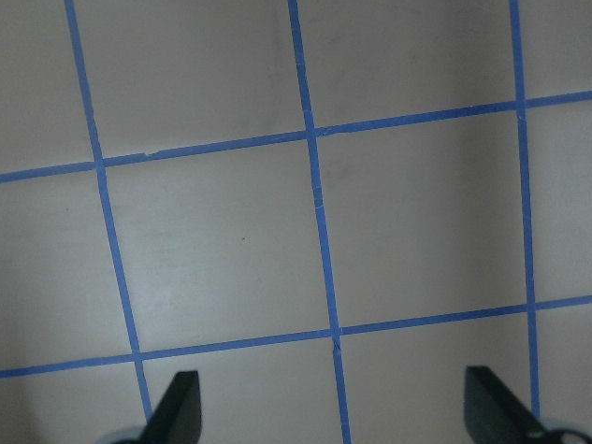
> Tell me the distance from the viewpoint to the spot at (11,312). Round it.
21 in
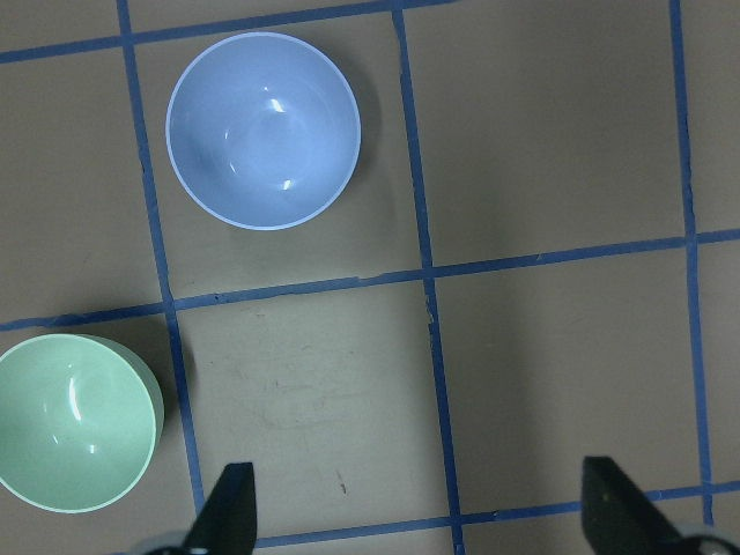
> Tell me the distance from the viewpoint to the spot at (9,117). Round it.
19 in
